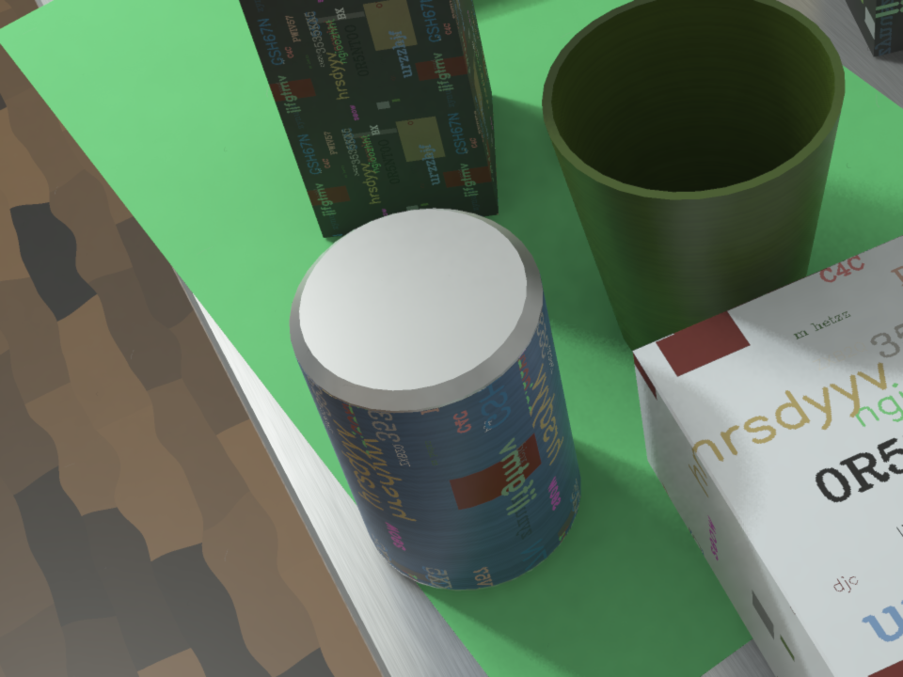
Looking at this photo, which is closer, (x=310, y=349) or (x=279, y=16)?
(x=310, y=349)

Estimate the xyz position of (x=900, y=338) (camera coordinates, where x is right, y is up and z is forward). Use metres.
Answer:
(0.133, 0.000, 0.474)

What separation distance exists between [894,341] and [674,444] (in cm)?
7.2

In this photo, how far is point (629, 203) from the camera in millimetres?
471

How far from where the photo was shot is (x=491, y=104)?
648mm

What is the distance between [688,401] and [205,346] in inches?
50.54

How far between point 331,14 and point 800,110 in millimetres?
159

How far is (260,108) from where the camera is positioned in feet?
2.225

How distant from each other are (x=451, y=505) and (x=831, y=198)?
0.212m

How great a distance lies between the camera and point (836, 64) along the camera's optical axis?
484mm

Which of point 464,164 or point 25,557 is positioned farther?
point 25,557

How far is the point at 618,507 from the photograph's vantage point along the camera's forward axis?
52.9 centimetres

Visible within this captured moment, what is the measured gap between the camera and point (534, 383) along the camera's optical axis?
45.6 cm

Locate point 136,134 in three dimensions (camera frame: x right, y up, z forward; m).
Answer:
(-0.134, 0.087, 0.681)

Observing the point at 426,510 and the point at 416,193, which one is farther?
the point at 416,193

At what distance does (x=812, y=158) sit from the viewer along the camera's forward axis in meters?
0.467

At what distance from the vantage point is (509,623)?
0.509 metres
